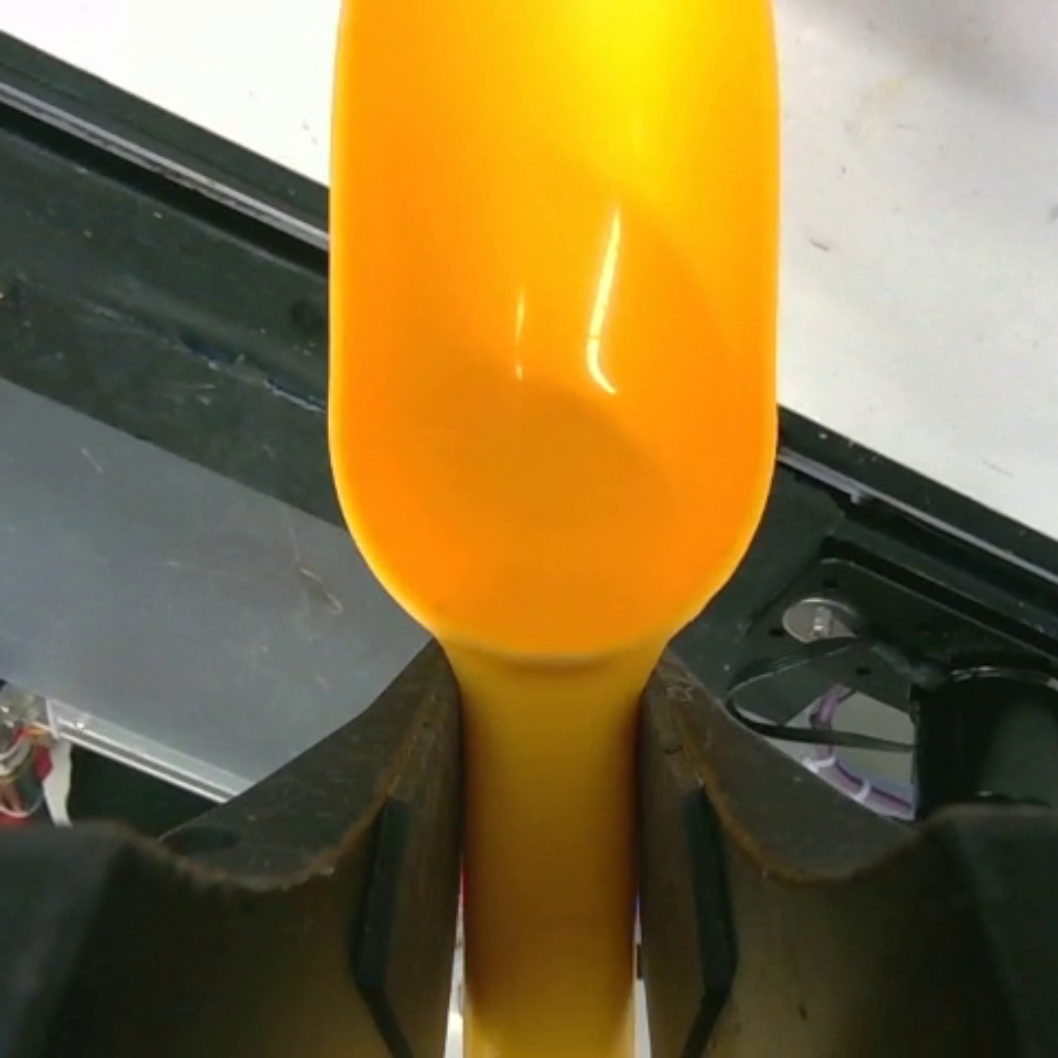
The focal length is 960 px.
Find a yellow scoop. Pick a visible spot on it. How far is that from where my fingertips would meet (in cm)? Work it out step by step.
Where the fingertips would meet: at (546, 646), depth: about 14.9 cm
Yellow scoop: at (556, 131), depth: about 10.6 cm
Forward = object depth - fingertip depth = 10.6 - 14.9 = -4.3 cm
Right of the fingertips: about 0.2 cm
Down from the fingertips: about -6.2 cm
Straight-line distance = sqrt(forward^2 + right^2 + down^2) = sqrt((-4.3)^2 + 0.2^2 + (-6.2)^2) = 7.5 cm
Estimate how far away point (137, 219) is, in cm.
32.3
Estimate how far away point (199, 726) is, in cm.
64.6
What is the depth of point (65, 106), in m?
0.298
